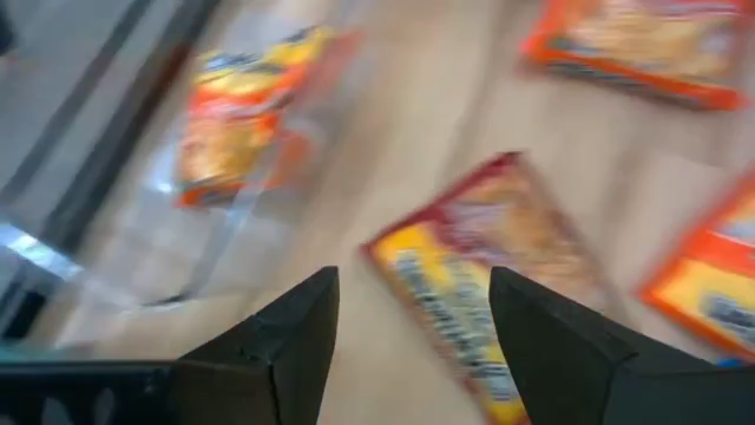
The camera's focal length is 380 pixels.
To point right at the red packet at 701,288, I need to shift seventeen centimetres to the right and six centimetres down.
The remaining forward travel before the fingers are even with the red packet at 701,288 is nine centimetres.
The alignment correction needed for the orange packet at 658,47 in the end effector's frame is seventeen centimetres to the right and seven centimetres up.
